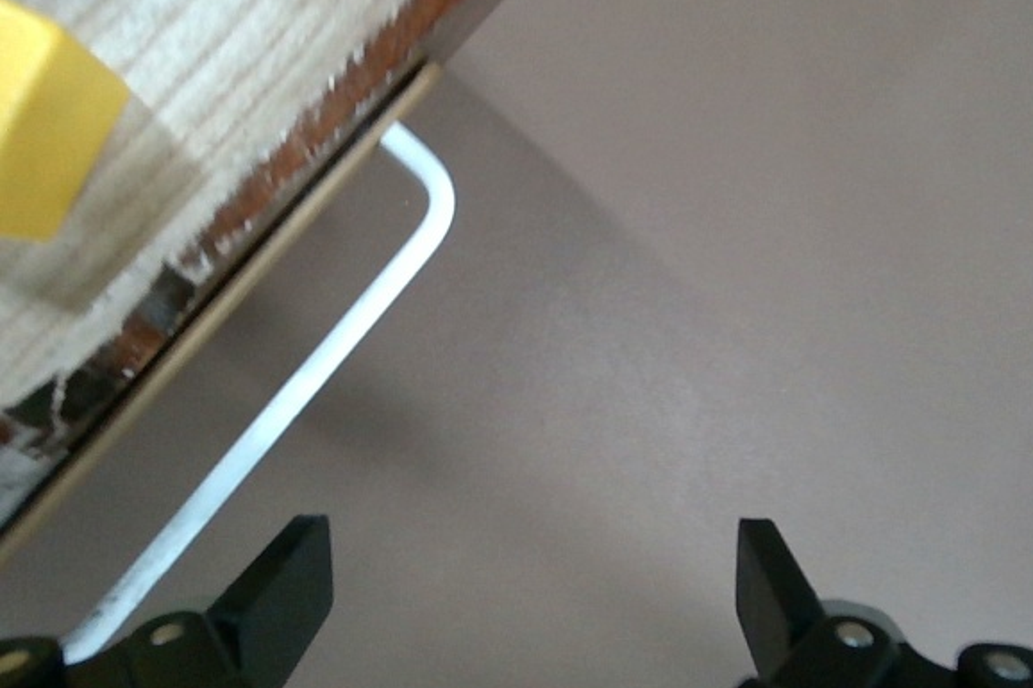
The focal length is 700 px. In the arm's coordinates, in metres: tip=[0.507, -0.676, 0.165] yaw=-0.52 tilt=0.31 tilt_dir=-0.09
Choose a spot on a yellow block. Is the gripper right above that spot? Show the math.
Yellow block: at (61, 99)
Where the gripper would land: (457, 439)
Offset right in the picture ≈ -0.104 m
Offset up in the picture ≈ 0.109 m
Picture right, in the arm's axes = (cos(yaw), sin(yaw)) = (cos(-0.52), sin(-0.52)) = (0.868, -0.497)
Picture up, in the arm's axes = (-sin(yaw), cos(yaw)) = (0.497, 0.868)
Move = offset right × picture right + offset up × picture up = -0.104 × (0.868, -0.497) + 0.109 × (0.497, 0.868) = (-0.036, 0.146) m
Goal = tip + move = (0.507, -0.676) + (-0.036, 0.146) = (0.471, -0.530) m
Distance to move = √((-0.036)² + 0.146²) = 0.150 m
Lined up (within 0.02 m)? 0.150 ≥ 0.02, so no
